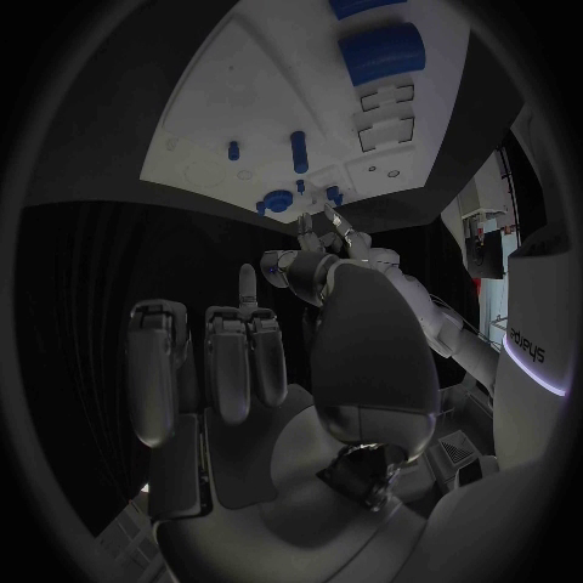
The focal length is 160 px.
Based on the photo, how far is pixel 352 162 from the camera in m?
0.22

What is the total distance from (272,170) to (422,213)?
22.33 inches

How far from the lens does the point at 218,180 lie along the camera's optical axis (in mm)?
230

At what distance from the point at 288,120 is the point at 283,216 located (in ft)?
1.01

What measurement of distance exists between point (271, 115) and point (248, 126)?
0.03m

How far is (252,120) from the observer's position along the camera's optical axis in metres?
0.13

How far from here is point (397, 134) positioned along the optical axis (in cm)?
13.6

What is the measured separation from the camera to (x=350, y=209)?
17.60 inches

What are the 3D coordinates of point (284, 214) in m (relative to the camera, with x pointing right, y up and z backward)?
(-0.008, 0.163, -0.421)

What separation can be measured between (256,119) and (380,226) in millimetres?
690

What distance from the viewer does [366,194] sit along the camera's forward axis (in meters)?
0.34

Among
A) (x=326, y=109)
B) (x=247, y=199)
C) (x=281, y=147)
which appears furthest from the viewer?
(x=247, y=199)

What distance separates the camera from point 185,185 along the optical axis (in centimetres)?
21.7

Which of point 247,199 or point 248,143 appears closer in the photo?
point 248,143

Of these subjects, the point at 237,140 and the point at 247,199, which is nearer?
the point at 237,140

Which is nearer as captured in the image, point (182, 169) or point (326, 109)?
point (326, 109)

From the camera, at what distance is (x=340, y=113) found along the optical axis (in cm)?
13.9

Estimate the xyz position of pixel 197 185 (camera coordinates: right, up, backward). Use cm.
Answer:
(-15.1, 14.1, -22.7)

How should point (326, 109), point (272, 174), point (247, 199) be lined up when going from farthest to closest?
point (247, 199), point (272, 174), point (326, 109)

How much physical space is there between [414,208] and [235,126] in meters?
0.56

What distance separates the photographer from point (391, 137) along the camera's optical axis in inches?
5.69

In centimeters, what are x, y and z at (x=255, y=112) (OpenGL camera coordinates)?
(-3.1, 13.7, -11.9)
